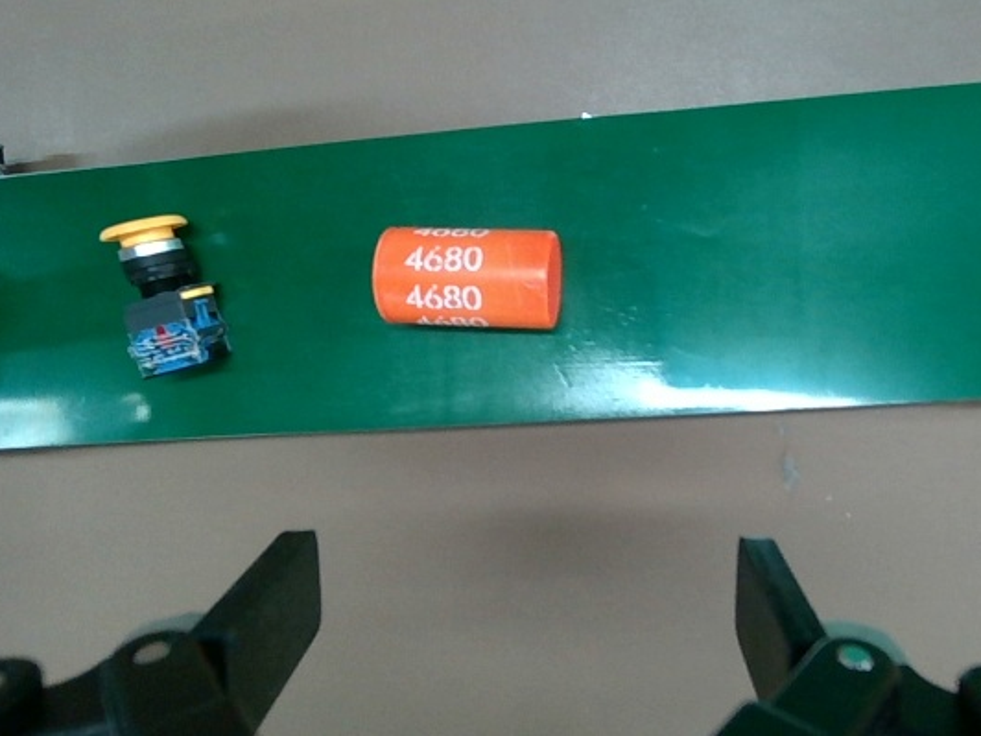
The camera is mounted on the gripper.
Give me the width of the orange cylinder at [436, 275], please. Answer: Approx. 0.045 metres.
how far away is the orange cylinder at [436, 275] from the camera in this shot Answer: Approx. 0.327 metres.
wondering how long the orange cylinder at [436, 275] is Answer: Approx. 0.088 metres.
